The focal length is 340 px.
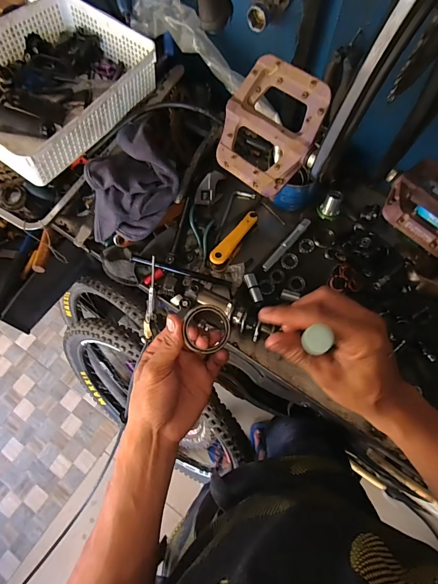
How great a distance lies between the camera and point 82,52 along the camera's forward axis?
0.64 meters

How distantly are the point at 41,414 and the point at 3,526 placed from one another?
0.38 m

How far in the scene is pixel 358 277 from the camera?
23.99 inches

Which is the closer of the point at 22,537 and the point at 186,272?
the point at 186,272

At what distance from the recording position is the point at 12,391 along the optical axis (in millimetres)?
1399

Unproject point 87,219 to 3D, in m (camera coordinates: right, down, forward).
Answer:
(-0.248, -0.137, 0.650)

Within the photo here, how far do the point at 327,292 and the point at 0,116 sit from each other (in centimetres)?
61.6

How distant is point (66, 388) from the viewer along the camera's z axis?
54.88 inches

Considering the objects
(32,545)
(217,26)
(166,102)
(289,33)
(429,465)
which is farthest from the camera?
(32,545)

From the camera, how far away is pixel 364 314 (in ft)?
0.97

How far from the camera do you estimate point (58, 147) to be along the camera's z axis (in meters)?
0.54

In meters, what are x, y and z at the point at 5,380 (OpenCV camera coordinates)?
(-0.878, 0.364, 1.407)

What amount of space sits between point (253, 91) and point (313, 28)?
0.27m

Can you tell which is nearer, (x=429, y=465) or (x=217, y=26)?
(x=429, y=465)

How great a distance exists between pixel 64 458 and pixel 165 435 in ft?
3.94

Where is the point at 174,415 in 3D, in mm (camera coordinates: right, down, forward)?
(-46, 128, 354)

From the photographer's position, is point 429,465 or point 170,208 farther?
point 170,208

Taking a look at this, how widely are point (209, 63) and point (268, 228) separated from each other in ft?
0.99

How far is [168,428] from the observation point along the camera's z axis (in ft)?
1.15

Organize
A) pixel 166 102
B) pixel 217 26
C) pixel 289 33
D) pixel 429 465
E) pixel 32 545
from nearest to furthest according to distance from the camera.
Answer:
pixel 429 465 → pixel 217 26 → pixel 289 33 → pixel 166 102 → pixel 32 545

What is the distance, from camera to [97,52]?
0.68 m

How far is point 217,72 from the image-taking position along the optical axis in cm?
59.1

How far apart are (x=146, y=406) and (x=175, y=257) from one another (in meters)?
0.34
